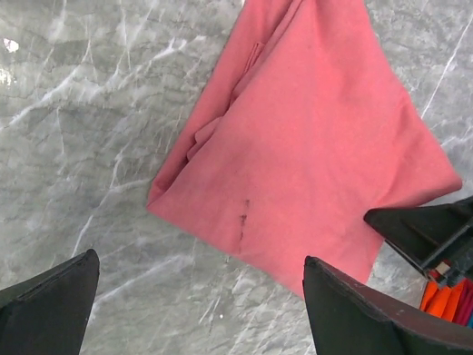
Prompt: how far is the cloth at (304, 136) off the gripper centerline, left or right in meters? Just the number. Positive means left.
Response: -0.081

Prompt: How far is the cloth at (304, 136) in front of your fingers, counting only the direction they point in meters? Just the number.
Response: 0.166

